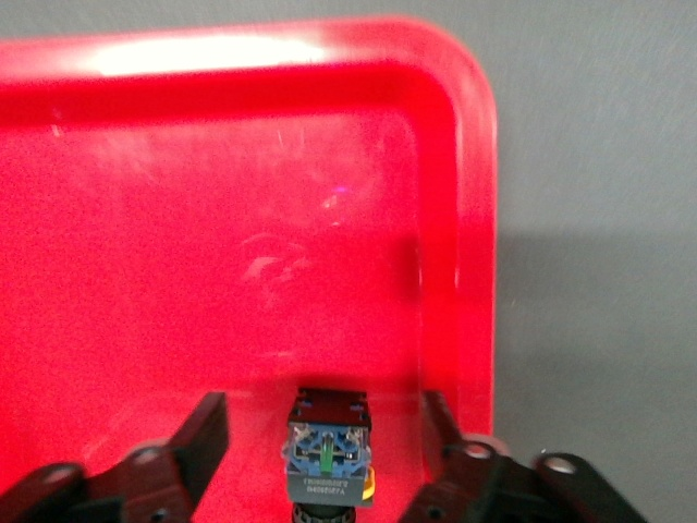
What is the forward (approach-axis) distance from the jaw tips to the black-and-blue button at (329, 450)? roughly 0.7 centimeters
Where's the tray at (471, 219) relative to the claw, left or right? right
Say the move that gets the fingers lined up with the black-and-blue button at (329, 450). right: 0.1 centimeters / down: 1.4 centimeters
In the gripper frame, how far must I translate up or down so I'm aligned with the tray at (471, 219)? up: 8.0 centimeters
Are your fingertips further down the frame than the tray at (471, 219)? yes
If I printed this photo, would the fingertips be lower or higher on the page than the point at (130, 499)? higher
